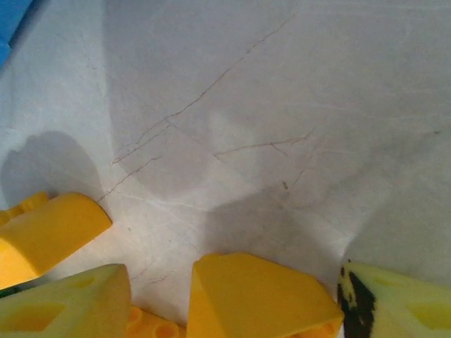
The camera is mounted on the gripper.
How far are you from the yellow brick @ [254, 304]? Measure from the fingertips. 0.009 m
